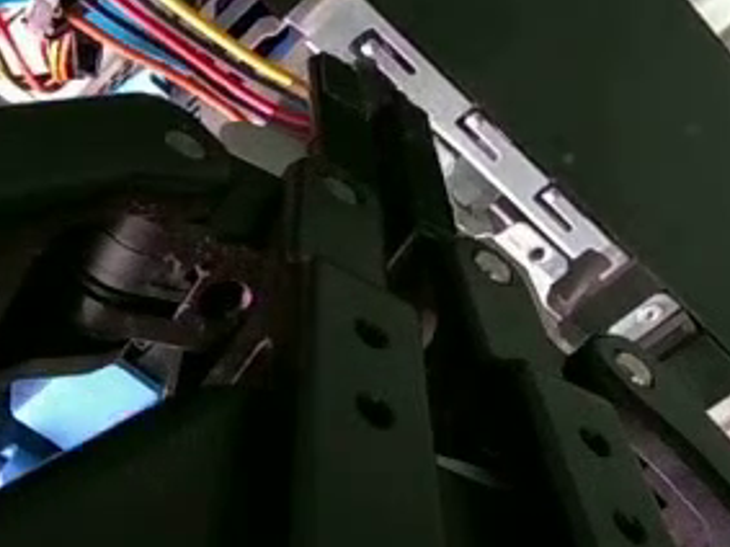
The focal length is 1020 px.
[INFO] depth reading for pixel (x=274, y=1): 6.4 inches
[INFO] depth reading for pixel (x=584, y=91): 6.8 inches
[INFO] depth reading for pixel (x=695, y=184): 7.3 inches
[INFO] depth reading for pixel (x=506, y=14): 6.4 inches
